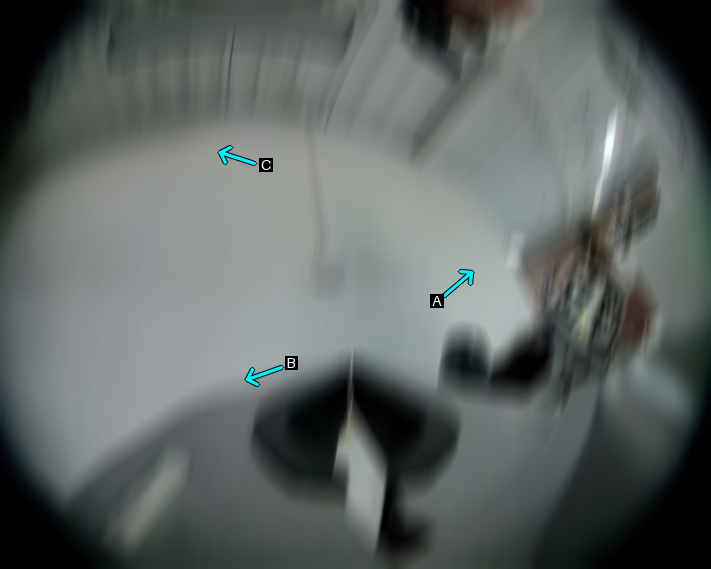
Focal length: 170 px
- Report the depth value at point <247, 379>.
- 308 mm, roughly.
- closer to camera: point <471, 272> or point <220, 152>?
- Point <220, 152> is the nearer one.
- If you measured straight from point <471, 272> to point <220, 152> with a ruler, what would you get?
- Estimated: 1409 mm.
